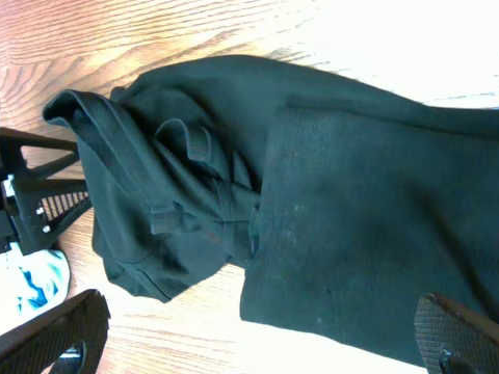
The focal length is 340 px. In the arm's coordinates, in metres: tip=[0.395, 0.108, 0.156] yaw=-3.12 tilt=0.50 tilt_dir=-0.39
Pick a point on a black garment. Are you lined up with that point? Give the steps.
Black garment: pixel (378, 198)
Spot straight below the gripper: (361, 192)
Gap right in the image ~ 0.011 m
Gap up in the image ~ -0.003 m
Image right, in the arm's axes = (cos(yaw), sin(yaw)) = (cos(-3.12), sin(-3.12)) = (-1.000, -0.022)
Image up, in the arm's axes = (-sin(yaw), cos(yaw)) = (0.022, -1.000)
Move = gap right * image right + gap up * image up = 0.011 * (-1.000, -0.022) + (-0.003) * (0.022, -1.000) = (-0.011, 0.003) m
New position = tip + move = (0.395, 0.108) + (-0.011, 0.003) = (0.384, 0.111) m
Distance to move = sqrt((-0.011)**2 + 0.003**2) = 0.011 m
Lined up (within 0.02 m)? 0.011 < 0.02, so yes
